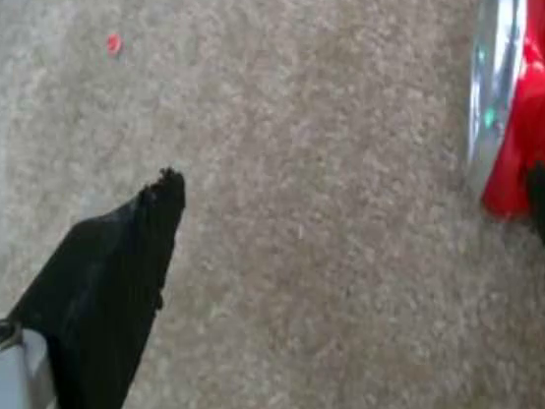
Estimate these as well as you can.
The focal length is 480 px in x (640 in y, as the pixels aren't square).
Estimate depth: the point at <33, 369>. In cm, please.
7.6
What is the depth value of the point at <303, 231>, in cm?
17.5
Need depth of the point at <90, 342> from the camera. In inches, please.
3.4
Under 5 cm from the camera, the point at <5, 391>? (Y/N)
N
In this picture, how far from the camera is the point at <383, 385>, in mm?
150
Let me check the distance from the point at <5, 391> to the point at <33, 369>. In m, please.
0.005
